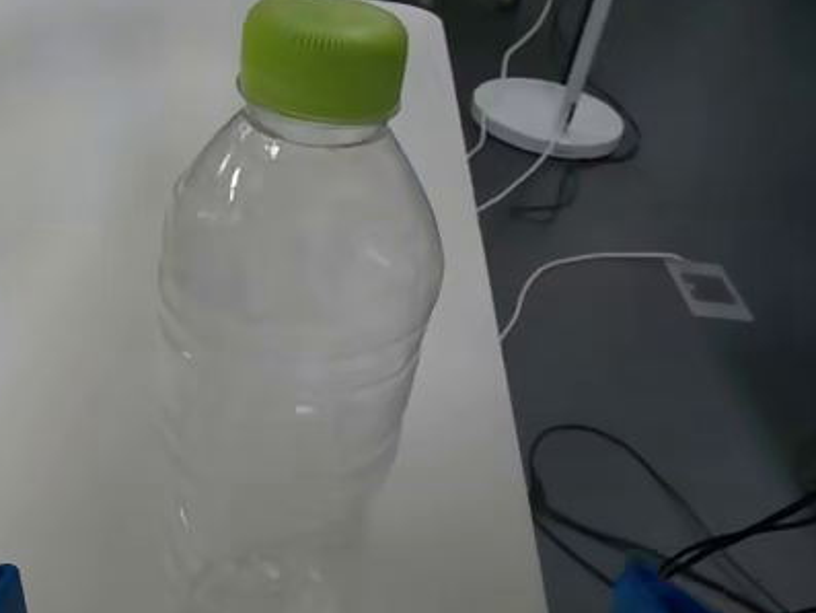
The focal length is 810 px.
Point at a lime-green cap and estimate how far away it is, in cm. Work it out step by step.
Position in the image: (325, 58)
Edges: (244, 45), (404, 72)
Span in pixels = √((404 - 244)² + (72 - 45)²) = 162 px
Physical span ≈ 3.0 cm
Depth = focal length · physical span / span in pixels = 810 · 3.0 / 162 = 15.0 cm
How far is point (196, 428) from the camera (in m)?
0.197
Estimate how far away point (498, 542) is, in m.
0.318
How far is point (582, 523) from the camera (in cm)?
126.9
